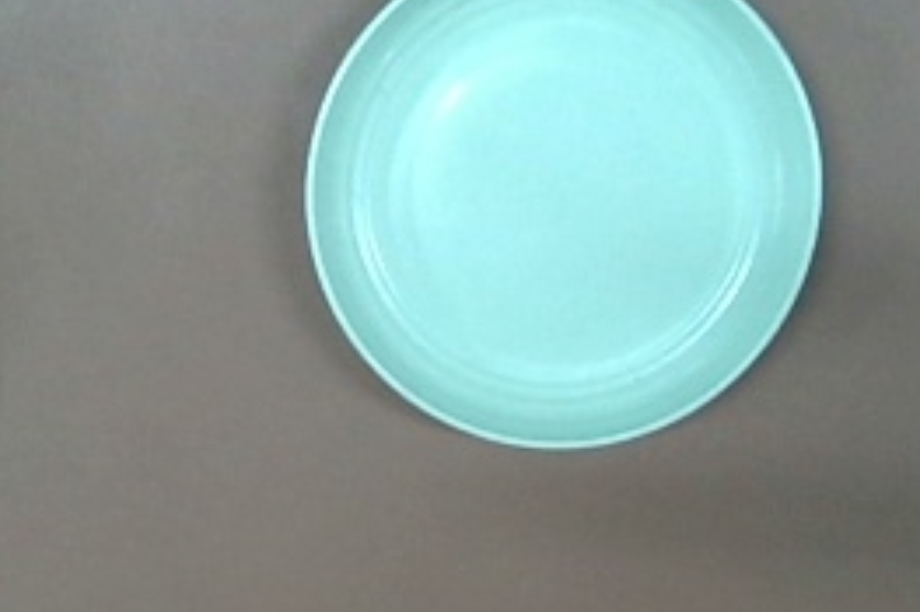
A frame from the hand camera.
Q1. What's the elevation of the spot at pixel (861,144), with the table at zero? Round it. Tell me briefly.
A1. Its height is 0 inches.

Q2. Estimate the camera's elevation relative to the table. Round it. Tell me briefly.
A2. It's 22 inches up.

